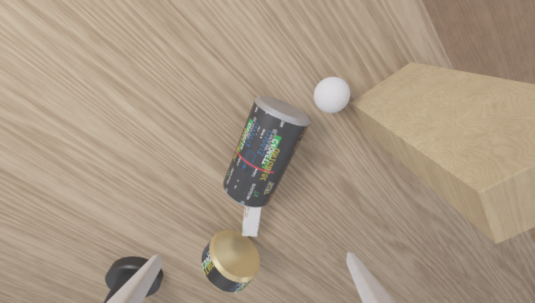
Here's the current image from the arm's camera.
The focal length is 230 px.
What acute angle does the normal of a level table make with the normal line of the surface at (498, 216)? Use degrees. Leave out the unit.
0
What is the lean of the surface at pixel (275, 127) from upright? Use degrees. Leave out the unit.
76
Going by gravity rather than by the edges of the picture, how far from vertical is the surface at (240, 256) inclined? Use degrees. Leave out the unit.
0
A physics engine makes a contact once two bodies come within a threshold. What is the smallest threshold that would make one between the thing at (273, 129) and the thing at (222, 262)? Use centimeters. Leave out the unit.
9
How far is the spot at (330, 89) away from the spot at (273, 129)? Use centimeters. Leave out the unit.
8
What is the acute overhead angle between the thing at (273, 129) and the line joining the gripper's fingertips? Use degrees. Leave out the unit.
66
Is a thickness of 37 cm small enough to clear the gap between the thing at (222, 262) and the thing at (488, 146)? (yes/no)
No
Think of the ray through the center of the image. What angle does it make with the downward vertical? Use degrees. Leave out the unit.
28
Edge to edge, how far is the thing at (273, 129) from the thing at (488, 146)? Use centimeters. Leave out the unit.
6
